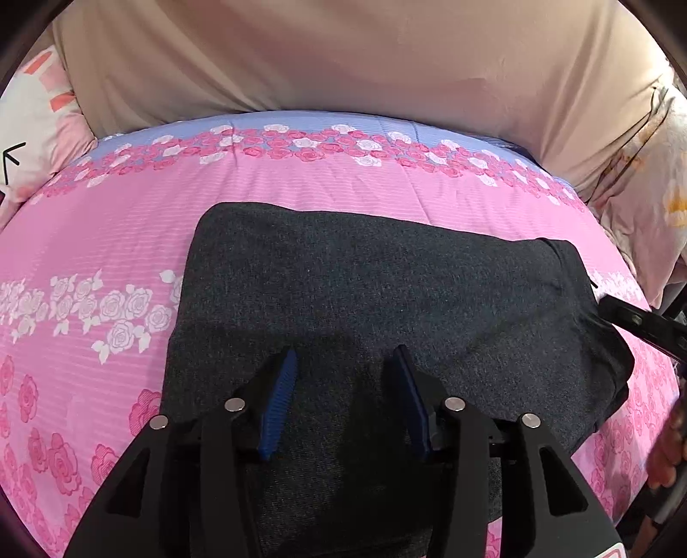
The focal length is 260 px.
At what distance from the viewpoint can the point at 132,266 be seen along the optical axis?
0.156m

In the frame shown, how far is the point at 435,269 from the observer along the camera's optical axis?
0.500 ft

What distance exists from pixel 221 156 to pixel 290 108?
0.692 ft

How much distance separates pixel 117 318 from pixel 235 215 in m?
0.110

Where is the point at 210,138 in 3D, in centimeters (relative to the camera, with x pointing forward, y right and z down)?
(30.4, -19.5, -21.7)

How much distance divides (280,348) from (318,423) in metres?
0.037

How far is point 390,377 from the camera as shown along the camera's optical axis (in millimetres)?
114

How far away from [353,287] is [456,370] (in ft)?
0.223

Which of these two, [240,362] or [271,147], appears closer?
[240,362]

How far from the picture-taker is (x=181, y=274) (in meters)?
0.159

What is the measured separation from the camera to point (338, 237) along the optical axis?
0.158 m

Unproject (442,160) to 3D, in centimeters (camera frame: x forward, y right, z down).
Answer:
(34.4, 14.4, -18.9)

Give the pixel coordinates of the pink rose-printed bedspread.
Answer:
(107, 231)

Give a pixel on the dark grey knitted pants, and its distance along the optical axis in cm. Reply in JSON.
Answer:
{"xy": [365, 300], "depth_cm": 13.6}

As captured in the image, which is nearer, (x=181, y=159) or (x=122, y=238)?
(x=122, y=238)

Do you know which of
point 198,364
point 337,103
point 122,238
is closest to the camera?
point 198,364

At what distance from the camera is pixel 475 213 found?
26.4 cm

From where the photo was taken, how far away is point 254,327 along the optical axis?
0.119m

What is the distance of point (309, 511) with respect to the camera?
0.074 meters
